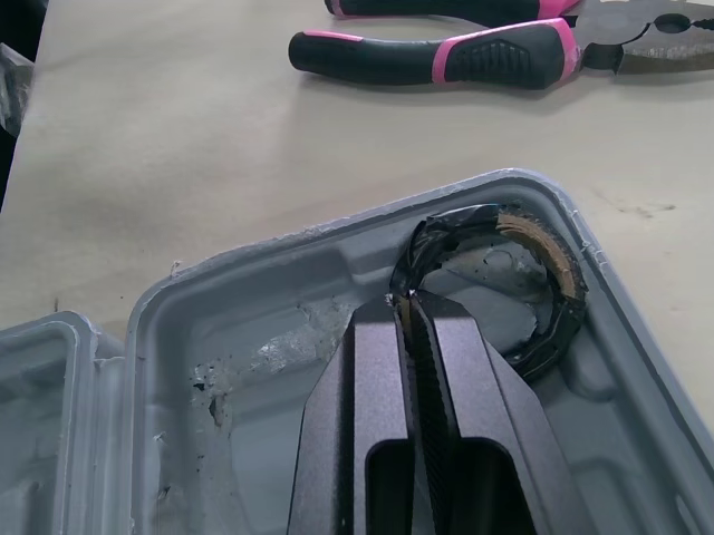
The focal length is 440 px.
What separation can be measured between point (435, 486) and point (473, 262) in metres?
0.059

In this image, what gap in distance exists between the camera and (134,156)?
0.178 m

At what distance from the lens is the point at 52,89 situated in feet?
0.727

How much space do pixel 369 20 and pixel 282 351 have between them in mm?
161

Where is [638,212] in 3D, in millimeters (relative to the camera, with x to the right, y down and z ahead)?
(78, -16, 121)

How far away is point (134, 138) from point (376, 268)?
13.4cm

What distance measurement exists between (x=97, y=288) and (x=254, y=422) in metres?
0.079

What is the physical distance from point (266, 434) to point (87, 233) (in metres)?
0.109

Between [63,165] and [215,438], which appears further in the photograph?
[63,165]

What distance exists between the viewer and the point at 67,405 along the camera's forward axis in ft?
0.321

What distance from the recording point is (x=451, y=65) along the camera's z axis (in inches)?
5.95

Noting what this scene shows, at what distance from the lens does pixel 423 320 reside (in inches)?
3.11

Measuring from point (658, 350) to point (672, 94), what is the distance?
102 millimetres

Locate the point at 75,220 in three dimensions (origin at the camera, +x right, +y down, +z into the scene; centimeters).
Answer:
(-10.8, -1.9, 16.6)

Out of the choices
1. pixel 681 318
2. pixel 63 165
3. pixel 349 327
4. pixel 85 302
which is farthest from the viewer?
pixel 63 165

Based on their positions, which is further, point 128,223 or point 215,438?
point 128,223

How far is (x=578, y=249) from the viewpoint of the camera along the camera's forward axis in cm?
10.1

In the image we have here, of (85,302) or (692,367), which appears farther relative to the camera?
(85,302)

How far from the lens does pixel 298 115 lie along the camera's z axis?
0.171m

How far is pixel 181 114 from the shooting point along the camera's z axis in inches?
7.33

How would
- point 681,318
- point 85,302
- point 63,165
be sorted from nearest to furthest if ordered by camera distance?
point 681,318 → point 85,302 → point 63,165

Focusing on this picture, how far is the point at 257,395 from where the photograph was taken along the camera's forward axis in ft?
0.364

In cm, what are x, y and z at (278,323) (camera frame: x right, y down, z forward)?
(-2.1, 1.5, 11.7)
